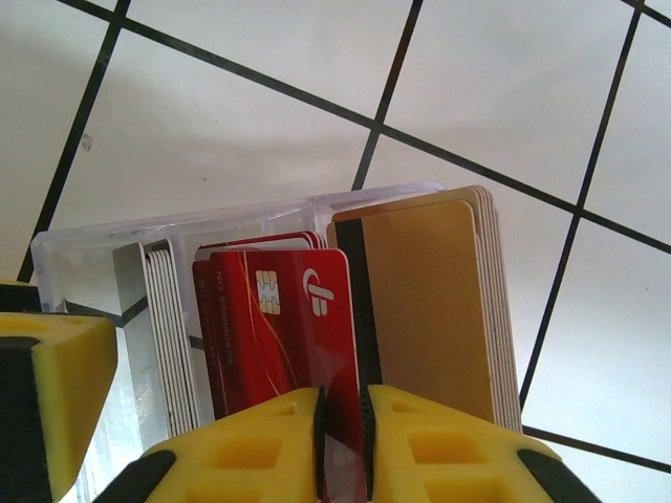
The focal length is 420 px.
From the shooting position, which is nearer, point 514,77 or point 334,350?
point 334,350

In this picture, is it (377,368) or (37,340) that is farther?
(377,368)

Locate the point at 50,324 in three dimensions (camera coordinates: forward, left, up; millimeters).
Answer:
(92, 64, -15)

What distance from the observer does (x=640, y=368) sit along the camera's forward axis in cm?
19.4

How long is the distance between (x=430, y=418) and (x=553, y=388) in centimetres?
14.0

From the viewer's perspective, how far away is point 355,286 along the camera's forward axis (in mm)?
107

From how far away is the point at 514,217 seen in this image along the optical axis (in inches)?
6.99

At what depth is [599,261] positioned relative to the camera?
0.19 metres

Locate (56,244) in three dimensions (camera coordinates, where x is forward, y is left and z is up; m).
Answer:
(0.140, 0.095, 0.004)

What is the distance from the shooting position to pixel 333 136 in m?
0.16

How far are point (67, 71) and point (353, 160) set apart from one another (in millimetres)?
104

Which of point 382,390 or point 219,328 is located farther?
point 219,328

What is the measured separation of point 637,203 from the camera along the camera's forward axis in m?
0.19

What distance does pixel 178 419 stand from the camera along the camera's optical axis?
9.7cm

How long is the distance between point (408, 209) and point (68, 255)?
0.388ft

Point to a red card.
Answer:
(277, 324)

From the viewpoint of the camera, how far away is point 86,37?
0.14 metres

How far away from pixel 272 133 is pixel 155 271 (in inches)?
3.11

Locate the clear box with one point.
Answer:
[72, 263]
